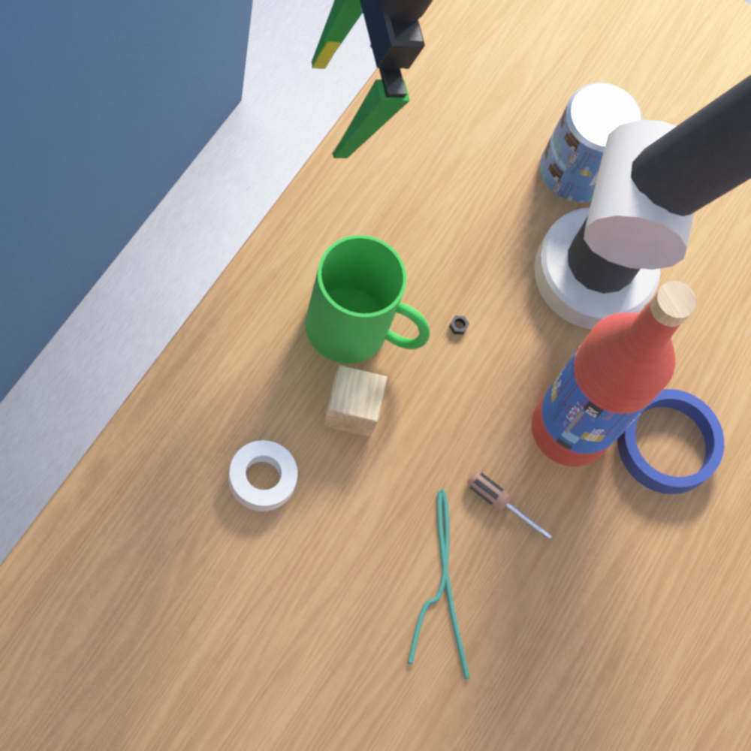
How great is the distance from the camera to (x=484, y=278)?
143.8 cm

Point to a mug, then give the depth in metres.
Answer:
(362, 289), 1.405 metres

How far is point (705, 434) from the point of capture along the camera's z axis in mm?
1405

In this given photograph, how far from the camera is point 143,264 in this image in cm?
227.8

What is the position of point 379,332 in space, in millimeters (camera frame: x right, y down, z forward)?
(4, -38, 1333)

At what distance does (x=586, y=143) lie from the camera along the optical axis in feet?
4.531

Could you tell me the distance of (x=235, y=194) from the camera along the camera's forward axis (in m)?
2.342

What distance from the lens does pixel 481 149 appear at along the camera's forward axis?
1487 millimetres

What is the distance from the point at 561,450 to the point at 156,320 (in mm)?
1036

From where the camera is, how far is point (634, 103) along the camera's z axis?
140.1 cm

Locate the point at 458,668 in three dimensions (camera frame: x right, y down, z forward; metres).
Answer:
(0.072, 0.255, 1.301)

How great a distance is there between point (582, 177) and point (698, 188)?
0.237 metres

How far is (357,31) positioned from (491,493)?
1329 mm

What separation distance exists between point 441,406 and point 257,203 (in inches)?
40.66

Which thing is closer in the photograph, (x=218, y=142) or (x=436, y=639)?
(x=436, y=639)

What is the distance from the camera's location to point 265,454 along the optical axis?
132.4cm

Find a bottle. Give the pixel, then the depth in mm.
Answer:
[611,378], 1201 mm

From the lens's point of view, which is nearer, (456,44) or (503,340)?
(503,340)
